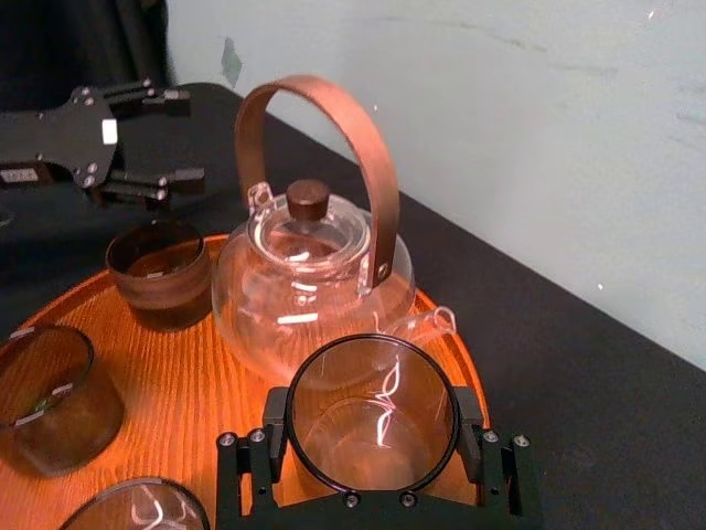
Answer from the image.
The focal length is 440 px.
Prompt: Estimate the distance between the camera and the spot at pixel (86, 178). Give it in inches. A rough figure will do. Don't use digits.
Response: eleven inches

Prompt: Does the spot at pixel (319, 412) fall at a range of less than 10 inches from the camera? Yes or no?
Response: yes

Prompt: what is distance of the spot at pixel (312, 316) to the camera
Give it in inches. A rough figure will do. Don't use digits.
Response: ten inches

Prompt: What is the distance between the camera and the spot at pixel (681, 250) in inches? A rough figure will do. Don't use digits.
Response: twelve inches

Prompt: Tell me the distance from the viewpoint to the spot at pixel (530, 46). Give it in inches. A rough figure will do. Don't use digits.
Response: thirteen inches

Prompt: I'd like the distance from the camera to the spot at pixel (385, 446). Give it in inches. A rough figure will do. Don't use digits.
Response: eight inches

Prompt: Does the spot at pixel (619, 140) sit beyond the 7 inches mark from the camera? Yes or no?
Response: yes

